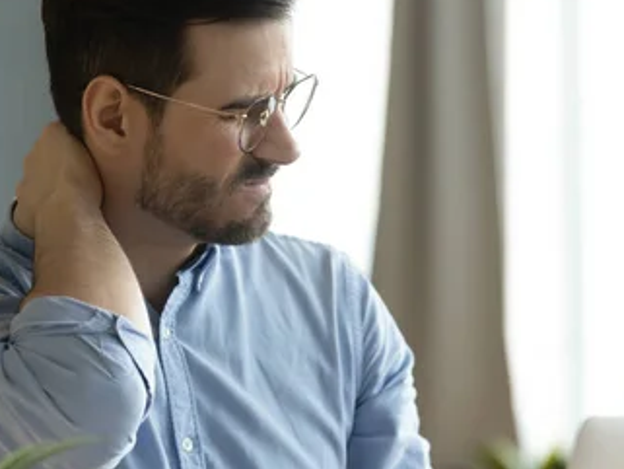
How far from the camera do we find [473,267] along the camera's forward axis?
436 cm

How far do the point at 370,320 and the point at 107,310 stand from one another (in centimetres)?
44

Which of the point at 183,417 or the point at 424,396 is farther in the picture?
the point at 424,396

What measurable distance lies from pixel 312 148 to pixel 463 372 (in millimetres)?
726

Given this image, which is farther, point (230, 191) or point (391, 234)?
point (391, 234)

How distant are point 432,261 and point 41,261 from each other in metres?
2.83

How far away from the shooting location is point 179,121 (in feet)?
5.89

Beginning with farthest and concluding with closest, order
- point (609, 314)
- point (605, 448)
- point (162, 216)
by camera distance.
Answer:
1. point (609, 314)
2. point (162, 216)
3. point (605, 448)

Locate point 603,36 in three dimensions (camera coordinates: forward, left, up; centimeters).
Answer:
(413, -64, 43)

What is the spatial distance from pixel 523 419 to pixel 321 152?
880 mm

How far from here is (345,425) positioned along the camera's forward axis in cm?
181

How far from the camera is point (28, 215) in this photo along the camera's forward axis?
1.71 m

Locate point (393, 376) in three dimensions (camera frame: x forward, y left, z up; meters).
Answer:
(1.88, -0.08, -0.14)

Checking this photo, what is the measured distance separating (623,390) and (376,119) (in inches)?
37.6

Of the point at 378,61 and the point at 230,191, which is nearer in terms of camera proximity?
the point at 230,191

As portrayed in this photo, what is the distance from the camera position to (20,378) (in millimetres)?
1470

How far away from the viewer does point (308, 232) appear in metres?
4.69

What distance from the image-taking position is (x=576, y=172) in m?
4.20

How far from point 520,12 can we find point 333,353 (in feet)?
8.51

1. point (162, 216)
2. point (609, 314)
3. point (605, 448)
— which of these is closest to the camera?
point (605, 448)

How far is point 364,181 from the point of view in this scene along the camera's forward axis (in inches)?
181

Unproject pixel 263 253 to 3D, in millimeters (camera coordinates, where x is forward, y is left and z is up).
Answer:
(1903, 50, -20)

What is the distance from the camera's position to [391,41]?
176 inches
